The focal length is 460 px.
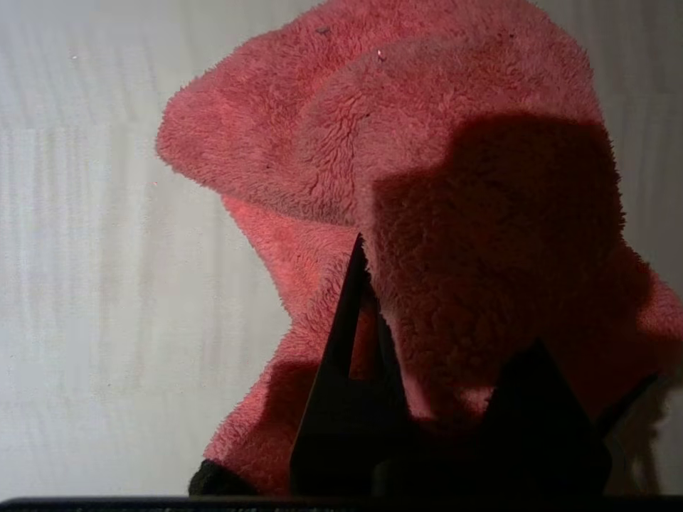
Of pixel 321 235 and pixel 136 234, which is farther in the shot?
pixel 136 234

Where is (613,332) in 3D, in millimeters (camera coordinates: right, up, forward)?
(71, -20, 112)

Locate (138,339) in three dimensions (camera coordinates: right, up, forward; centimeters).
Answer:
(-9.8, -4.1, 23.3)

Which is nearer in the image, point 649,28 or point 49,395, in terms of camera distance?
point 649,28

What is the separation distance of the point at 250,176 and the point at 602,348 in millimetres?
100

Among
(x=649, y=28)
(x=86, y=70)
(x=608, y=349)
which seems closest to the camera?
(x=608, y=349)

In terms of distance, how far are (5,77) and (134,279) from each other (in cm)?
11.1

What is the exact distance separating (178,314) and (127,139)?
0.09 metres

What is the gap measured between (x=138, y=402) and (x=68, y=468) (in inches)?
2.04

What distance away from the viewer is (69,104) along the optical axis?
22.8 cm

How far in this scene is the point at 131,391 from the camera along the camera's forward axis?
0.24 meters

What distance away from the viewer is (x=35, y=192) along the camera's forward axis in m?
0.23

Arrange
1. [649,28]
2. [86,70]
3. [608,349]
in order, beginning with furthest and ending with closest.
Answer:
[86,70] → [649,28] → [608,349]

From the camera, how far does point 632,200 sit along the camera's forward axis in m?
0.20

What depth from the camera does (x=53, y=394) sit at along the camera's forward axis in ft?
0.79

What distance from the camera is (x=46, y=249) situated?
0.23m

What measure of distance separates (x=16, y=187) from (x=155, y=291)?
8.3 centimetres

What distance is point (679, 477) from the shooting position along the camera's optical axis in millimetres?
206

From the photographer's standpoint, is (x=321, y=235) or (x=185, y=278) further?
(x=185, y=278)

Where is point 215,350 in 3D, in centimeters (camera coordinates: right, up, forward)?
(-6.1, -4.6, 22.9)

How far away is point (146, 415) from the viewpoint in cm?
23.6

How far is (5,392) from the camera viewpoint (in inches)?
9.59

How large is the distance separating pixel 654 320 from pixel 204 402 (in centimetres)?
19.8
